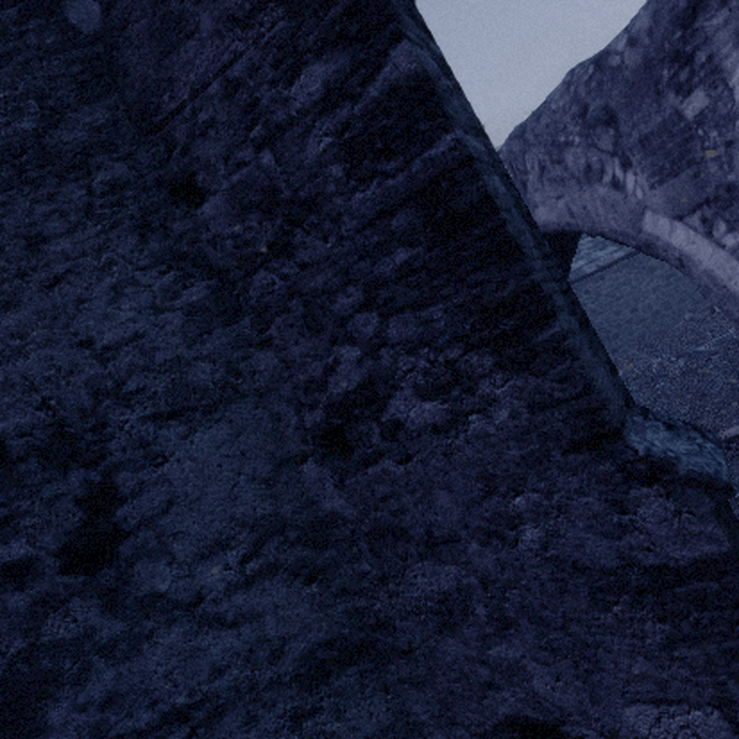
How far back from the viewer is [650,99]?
453cm

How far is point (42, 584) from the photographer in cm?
276

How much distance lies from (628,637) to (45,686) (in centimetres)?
267

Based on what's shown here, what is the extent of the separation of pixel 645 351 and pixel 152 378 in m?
15.9

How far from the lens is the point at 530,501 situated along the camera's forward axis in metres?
2.54

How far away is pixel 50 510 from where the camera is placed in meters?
2.79

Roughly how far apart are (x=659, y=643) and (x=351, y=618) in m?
1.40

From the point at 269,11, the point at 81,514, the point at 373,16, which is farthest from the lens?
the point at 81,514

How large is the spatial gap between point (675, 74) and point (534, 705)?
13.9ft

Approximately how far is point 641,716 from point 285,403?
2.06 m

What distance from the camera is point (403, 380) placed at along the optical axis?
8.80ft

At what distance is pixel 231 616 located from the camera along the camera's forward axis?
9.55 ft

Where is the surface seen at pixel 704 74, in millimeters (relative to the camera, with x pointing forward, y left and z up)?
(4014, -2303, 2052)

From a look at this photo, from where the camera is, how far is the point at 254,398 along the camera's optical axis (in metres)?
3.00

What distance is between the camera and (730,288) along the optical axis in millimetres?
4665

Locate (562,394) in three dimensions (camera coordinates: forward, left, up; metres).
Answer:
(2.41, -0.79, -0.10)

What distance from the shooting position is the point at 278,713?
9.59ft

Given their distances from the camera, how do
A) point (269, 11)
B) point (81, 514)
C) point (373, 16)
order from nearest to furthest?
point (373, 16) < point (269, 11) < point (81, 514)

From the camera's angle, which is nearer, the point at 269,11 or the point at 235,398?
the point at 269,11

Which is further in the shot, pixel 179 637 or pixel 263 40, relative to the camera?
pixel 179 637

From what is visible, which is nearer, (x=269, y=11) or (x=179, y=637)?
(x=269, y=11)

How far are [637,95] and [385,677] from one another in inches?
181

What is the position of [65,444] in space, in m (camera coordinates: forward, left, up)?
(2.82, 1.54, -0.37)
